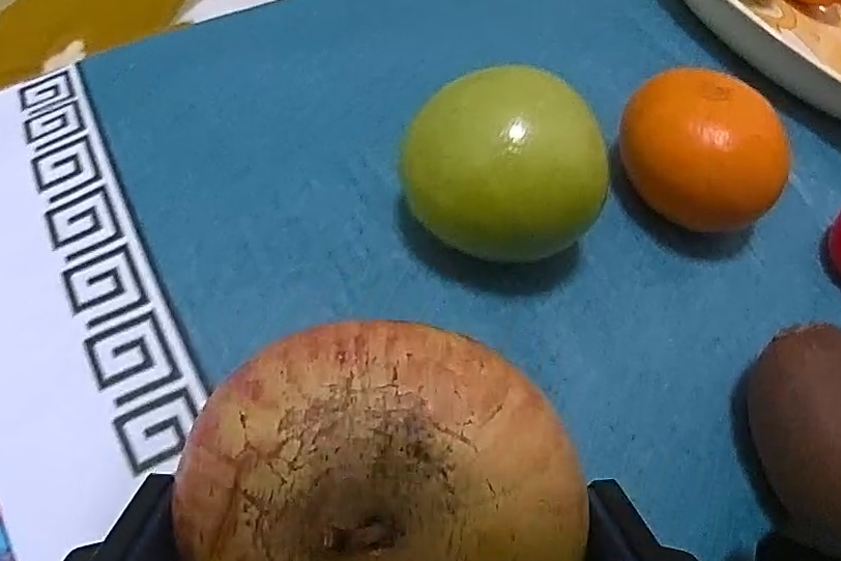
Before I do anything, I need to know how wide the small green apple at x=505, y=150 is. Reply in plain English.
It's about 0.054 m across.
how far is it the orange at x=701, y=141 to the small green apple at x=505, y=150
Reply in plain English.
Best guess: 0.068 m.
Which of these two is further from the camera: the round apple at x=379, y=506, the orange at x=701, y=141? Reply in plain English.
The orange, by depth.
